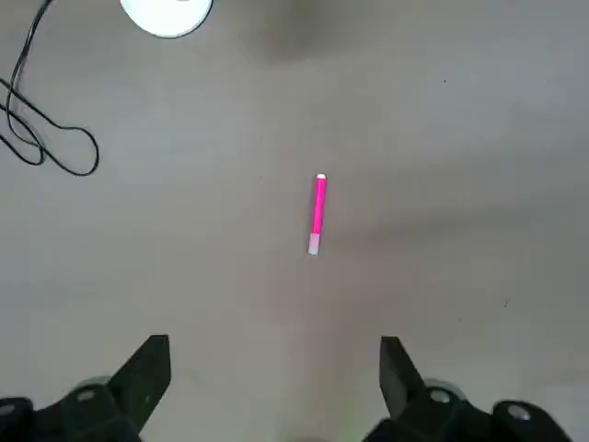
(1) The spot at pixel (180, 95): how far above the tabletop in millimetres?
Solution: 0 millimetres
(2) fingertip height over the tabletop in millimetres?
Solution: 438 millimetres
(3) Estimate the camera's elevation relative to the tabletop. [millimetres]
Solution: 581 millimetres
